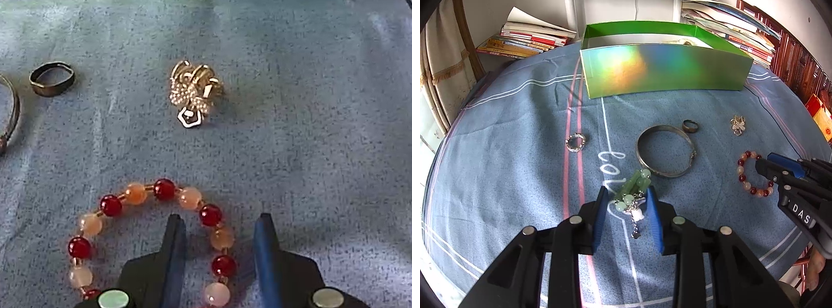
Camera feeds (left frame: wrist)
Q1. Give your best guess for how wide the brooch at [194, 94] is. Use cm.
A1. 2.1 cm.

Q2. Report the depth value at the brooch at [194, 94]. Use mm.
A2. 148 mm.

